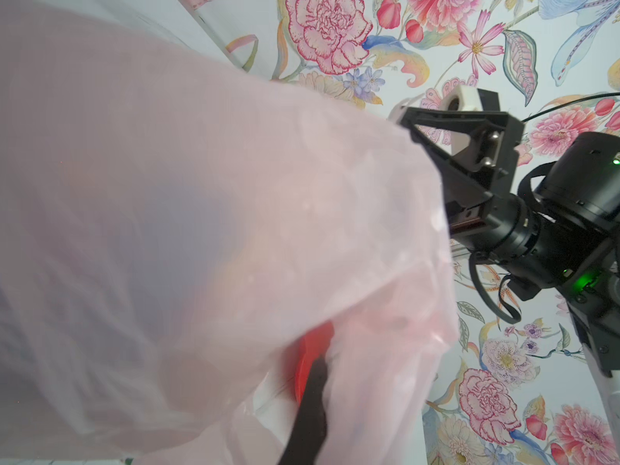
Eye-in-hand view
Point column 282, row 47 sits 477 millimeters from the camera.
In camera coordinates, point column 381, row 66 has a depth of 486 millimeters.
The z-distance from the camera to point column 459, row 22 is 417 millimeters.
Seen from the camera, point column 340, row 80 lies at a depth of 514 millimeters.
